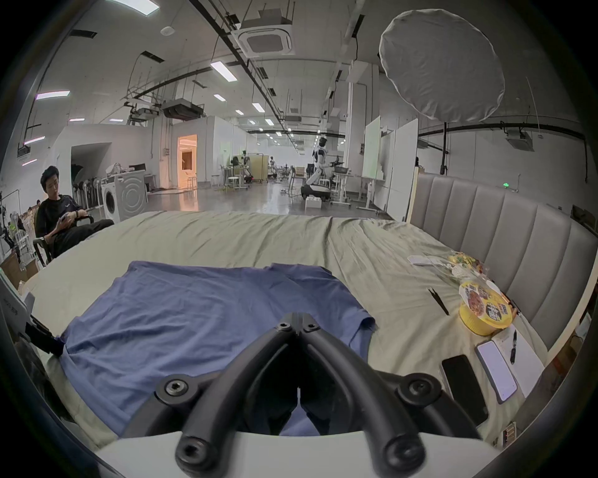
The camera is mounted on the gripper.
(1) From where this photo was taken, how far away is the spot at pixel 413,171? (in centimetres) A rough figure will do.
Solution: 213 centimetres
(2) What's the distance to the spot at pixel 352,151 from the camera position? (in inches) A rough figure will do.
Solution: 207 inches
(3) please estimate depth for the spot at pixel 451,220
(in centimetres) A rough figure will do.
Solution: 65 centimetres
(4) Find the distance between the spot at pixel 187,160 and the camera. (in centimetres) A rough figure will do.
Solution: 613 centimetres
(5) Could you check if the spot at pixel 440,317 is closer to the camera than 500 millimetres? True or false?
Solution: True
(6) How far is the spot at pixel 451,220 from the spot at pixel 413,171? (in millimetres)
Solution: 1987 millimetres
